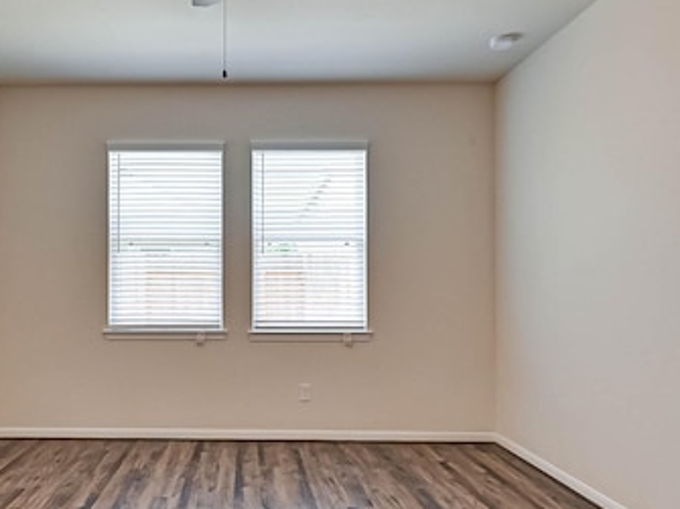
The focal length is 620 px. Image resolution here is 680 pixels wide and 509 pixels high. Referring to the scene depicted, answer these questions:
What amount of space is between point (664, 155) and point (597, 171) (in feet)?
1.79

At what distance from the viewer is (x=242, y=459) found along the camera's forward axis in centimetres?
407

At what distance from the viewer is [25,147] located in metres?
4.47

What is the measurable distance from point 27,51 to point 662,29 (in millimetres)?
3545

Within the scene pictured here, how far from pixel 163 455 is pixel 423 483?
67.3 inches

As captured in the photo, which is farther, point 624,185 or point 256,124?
point 256,124

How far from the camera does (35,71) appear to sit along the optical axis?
4201 mm

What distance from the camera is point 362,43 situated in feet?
13.3

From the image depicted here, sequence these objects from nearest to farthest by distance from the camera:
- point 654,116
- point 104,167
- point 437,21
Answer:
point 654,116
point 437,21
point 104,167

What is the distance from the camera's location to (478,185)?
496 cm

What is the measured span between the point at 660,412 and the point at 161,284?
10.5 feet

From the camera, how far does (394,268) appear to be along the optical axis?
4835 millimetres

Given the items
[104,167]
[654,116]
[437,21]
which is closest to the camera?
[654,116]

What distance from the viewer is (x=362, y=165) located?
486cm

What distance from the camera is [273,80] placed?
4.66m

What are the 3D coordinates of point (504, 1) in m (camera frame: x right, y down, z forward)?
(0.85, -1.35, 3.60)

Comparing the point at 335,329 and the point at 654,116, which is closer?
the point at 654,116

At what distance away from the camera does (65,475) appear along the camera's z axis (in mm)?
3529

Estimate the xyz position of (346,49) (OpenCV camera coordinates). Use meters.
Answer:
(0.01, -1.32, 4.14)

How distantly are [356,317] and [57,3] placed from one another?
9.61ft

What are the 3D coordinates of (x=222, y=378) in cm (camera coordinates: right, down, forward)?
(-90, 94, 461)

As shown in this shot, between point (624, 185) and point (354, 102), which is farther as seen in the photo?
point (354, 102)

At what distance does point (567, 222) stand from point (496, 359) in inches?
53.5
